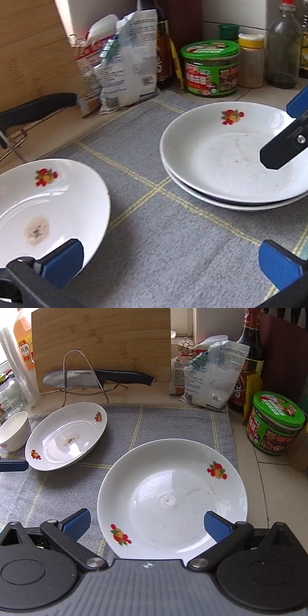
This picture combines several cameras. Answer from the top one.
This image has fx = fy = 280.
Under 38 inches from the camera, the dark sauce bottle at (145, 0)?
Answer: Yes
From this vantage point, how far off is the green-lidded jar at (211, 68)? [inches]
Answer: 17.0 inches
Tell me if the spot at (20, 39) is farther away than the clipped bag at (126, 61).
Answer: No
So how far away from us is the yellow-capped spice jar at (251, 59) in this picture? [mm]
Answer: 457 millimetres
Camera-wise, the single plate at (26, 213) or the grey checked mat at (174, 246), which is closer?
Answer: The grey checked mat
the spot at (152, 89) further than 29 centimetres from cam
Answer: Yes
